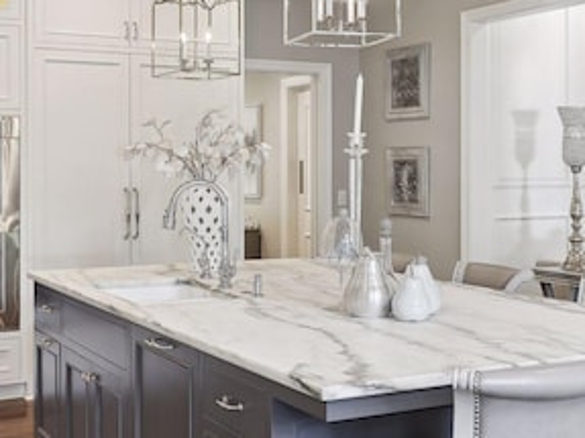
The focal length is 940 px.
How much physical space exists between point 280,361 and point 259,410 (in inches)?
5.1

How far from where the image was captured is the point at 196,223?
3.77 meters

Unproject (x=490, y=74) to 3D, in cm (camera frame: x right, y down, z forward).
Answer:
(130, -95, 618)

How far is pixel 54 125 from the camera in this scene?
5.53 meters

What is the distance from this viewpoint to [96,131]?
222 inches

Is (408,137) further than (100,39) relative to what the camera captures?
Yes

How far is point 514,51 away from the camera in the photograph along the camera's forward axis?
6286mm

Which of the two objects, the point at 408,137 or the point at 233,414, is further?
the point at 408,137

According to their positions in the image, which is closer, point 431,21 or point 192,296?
point 192,296

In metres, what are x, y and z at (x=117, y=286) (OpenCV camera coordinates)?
(-0.68, 0.26, 3.66)

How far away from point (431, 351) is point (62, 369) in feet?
6.39

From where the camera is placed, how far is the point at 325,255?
11.2 feet

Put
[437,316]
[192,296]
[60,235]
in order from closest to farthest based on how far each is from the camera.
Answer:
[437,316] < [192,296] < [60,235]

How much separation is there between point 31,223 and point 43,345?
1.65 metres

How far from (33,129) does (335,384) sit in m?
4.00

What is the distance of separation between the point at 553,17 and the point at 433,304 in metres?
4.30

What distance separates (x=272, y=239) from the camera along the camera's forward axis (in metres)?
8.98

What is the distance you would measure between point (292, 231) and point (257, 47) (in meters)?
2.29

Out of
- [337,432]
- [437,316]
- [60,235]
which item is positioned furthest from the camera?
[60,235]

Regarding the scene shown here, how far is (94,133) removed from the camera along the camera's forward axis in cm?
565

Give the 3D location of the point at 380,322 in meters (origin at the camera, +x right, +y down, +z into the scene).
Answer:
(0.25, 0.29, 2.67)

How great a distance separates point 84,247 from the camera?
5642 millimetres

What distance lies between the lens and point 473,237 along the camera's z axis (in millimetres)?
6147
